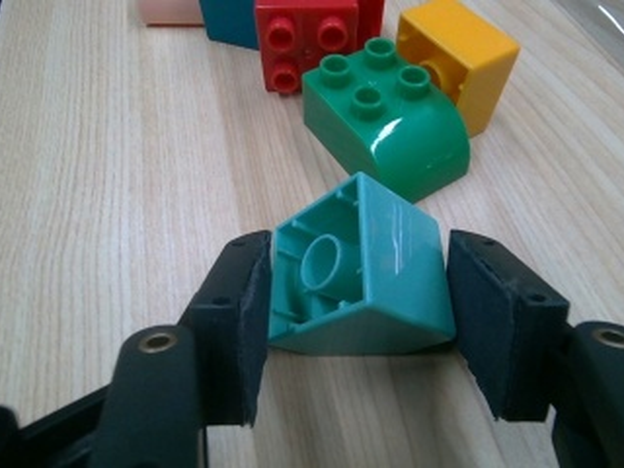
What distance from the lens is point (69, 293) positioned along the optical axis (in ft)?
0.38

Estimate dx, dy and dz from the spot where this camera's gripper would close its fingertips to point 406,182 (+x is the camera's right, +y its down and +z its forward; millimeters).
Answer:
(15, -21, 9)

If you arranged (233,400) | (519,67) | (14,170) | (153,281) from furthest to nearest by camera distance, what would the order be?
1. (519,67)
2. (14,170)
3. (153,281)
4. (233,400)

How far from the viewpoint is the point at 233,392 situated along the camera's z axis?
6.9 centimetres

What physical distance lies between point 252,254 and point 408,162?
2.23 inches

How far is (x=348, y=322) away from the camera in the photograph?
0.08m

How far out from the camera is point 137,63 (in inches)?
6.49

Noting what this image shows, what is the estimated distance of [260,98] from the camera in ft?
0.50

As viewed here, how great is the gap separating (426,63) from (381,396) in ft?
0.30

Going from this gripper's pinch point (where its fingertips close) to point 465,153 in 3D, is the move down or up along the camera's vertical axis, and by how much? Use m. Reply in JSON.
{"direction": "up", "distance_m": 0.030}

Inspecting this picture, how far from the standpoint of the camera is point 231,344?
0.07 m

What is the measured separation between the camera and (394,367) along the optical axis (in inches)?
4.02

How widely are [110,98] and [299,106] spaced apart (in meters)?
0.07

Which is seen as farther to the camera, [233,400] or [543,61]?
[543,61]

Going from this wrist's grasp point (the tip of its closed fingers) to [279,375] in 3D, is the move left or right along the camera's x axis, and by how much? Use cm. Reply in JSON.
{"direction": "left", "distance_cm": 2.0}

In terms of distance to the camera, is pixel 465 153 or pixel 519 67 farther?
pixel 519 67

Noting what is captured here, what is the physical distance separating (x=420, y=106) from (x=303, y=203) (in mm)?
44

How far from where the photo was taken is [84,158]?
0.14 meters

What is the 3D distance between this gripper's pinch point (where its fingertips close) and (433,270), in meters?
0.03

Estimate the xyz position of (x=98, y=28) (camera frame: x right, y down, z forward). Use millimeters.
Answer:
(-88, -85, 177)

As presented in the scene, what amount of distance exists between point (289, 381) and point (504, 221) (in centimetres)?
7.6

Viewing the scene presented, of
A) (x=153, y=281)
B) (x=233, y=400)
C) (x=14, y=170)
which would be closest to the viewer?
(x=233, y=400)

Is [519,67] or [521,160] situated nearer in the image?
[521,160]

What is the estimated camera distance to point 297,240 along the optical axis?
9.8cm

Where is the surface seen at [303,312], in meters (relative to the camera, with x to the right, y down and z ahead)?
(-0.002, 0.017, 0.090)

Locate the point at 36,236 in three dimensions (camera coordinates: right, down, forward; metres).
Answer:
(-0.080, 0.001, 0.125)

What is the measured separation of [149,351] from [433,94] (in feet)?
0.33
